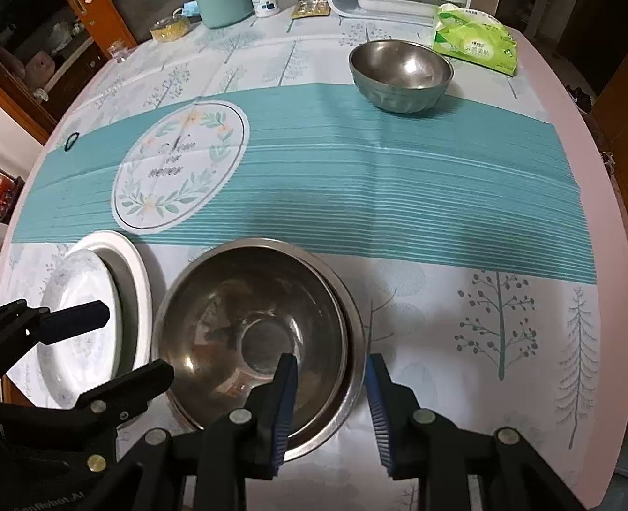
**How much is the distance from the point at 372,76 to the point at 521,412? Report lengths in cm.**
35.8 centimetres

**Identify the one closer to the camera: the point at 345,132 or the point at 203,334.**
the point at 203,334

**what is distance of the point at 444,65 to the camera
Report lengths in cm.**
23.6 centimetres

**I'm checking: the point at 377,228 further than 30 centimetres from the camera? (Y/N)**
N

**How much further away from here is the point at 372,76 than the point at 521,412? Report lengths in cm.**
10.1 centimetres

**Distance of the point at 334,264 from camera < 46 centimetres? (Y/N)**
Y

